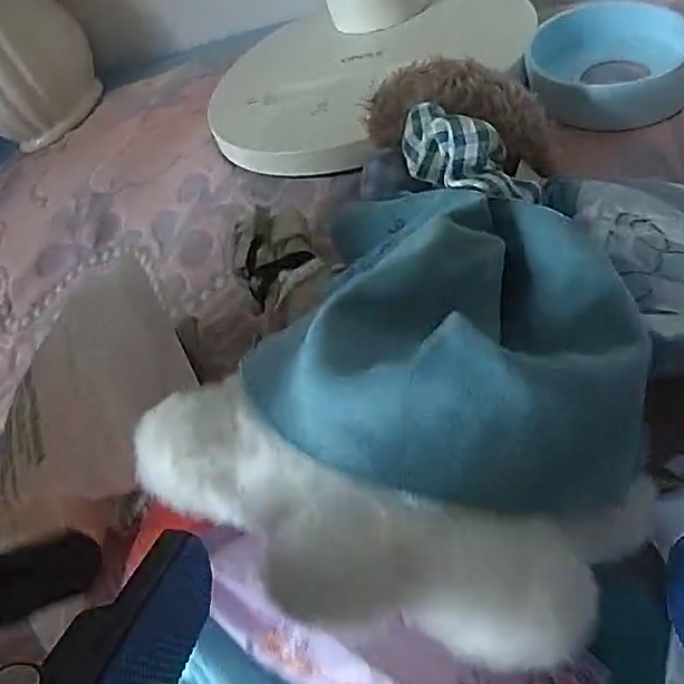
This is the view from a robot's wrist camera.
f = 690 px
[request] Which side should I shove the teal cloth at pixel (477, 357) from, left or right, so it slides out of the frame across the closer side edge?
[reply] Left.
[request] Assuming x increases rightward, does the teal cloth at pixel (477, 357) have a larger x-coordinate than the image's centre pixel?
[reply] Yes.
